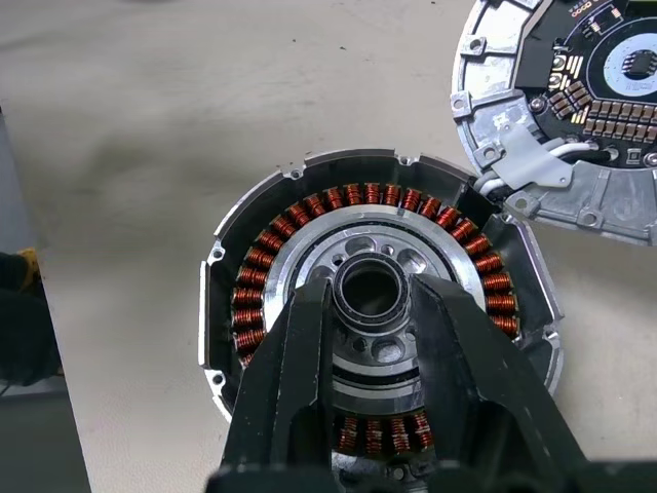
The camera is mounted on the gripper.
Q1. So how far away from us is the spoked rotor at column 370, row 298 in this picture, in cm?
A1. The camera is 10.6cm from the spoked rotor at column 370, row 298.

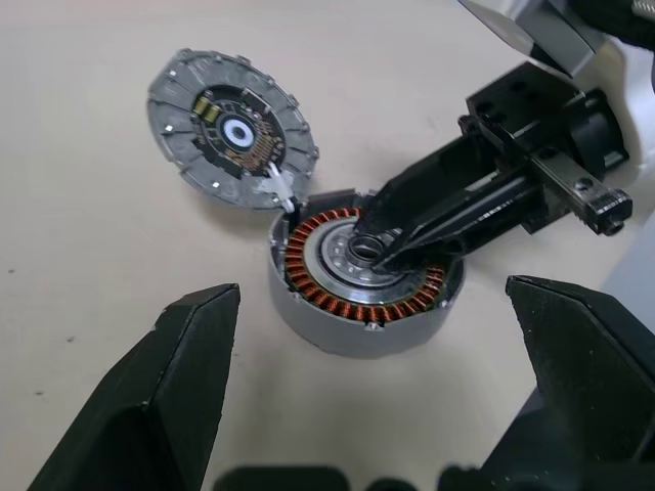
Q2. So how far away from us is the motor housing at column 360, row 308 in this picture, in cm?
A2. The camera is 16.7cm from the motor housing at column 360, row 308.

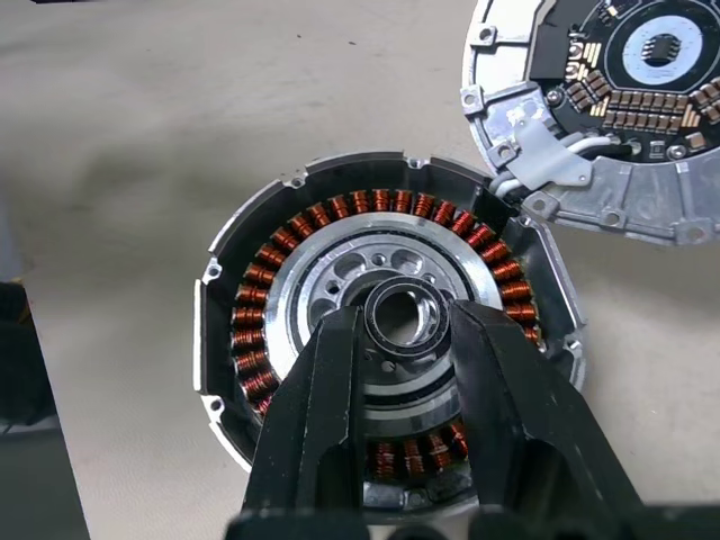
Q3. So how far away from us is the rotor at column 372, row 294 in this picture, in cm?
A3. The camera is 10.5cm from the rotor at column 372, row 294.

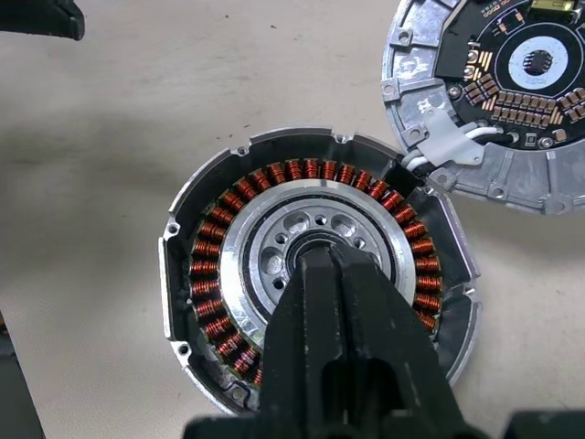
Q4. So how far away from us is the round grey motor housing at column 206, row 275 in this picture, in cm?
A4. The camera is 10.6cm from the round grey motor housing at column 206, row 275.

